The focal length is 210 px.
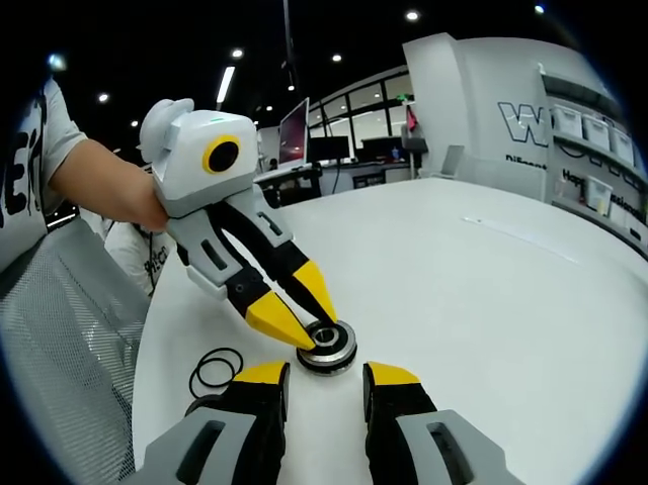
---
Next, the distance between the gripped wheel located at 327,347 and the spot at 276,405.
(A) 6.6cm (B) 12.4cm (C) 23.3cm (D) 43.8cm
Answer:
A
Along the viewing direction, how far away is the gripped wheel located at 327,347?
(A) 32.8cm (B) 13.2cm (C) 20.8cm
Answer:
B
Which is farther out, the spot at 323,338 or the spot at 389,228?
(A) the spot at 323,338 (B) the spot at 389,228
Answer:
B
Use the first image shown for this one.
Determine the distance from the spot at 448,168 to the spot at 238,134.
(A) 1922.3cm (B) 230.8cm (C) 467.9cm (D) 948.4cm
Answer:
B
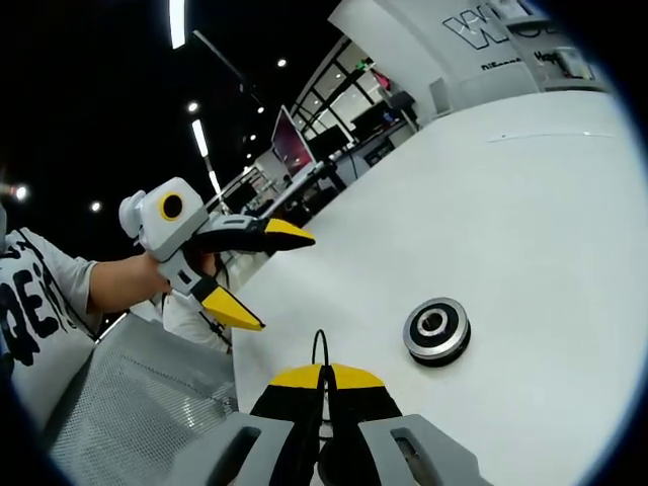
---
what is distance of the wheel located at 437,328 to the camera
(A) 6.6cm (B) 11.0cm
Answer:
B
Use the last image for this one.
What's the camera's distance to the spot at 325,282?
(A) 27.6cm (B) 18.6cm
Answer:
A
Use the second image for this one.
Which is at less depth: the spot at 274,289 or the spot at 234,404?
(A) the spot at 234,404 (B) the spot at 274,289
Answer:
A
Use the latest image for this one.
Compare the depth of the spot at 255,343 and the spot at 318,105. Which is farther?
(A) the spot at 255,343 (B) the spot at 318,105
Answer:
B
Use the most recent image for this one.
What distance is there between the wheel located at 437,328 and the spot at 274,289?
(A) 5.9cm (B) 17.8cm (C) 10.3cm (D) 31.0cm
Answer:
D
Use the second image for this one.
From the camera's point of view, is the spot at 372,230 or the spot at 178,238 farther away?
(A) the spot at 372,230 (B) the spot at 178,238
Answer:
A
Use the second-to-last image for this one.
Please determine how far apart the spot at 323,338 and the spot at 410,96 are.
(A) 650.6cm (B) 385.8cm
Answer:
B
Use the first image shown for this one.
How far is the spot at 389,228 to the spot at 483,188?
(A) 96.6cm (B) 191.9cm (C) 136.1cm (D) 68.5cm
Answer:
D
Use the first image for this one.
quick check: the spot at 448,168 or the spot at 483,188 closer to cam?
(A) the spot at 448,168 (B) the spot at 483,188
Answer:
B
